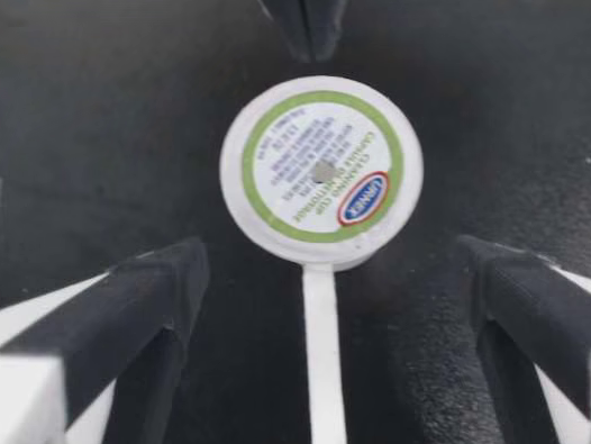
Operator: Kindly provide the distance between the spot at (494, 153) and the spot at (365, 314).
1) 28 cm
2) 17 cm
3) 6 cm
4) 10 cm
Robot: 3
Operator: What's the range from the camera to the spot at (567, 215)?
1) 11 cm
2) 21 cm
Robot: 2
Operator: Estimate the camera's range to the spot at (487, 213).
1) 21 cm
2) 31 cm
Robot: 1
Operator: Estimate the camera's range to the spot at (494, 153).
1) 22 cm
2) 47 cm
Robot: 1
